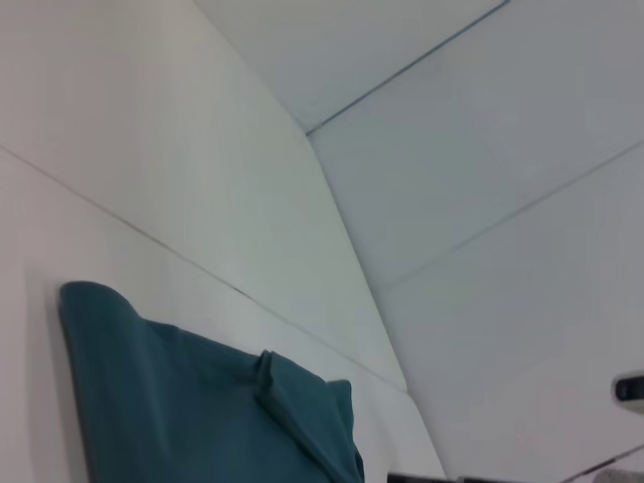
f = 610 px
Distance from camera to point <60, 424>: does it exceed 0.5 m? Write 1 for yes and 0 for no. 0
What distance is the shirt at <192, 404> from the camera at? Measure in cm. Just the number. 40.2
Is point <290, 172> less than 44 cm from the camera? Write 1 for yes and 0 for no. 0
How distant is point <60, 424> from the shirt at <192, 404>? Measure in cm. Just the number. 11.4
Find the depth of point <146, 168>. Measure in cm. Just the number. 51.9
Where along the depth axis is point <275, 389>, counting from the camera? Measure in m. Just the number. 0.498
